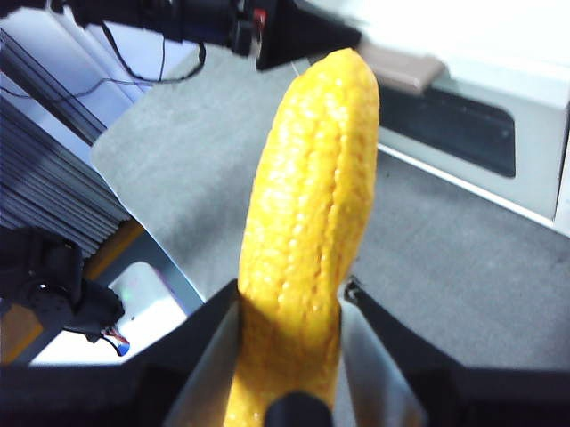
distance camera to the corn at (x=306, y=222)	11.0cm.
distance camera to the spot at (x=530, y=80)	24.8cm.
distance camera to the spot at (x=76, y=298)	44.9cm.
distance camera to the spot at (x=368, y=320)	10.0cm.
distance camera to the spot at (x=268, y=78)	68.7cm.
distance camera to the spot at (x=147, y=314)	51.2cm.
